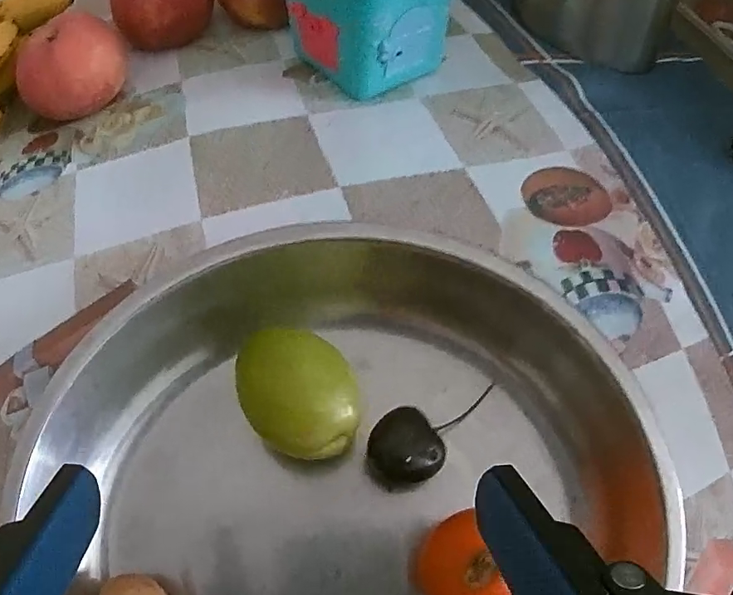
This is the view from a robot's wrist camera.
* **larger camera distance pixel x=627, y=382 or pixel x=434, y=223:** pixel x=434, y=223
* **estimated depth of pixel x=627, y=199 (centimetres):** 24.7
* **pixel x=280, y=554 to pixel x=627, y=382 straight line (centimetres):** 13.7
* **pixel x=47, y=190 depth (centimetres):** 23.6
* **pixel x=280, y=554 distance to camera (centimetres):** 16.0
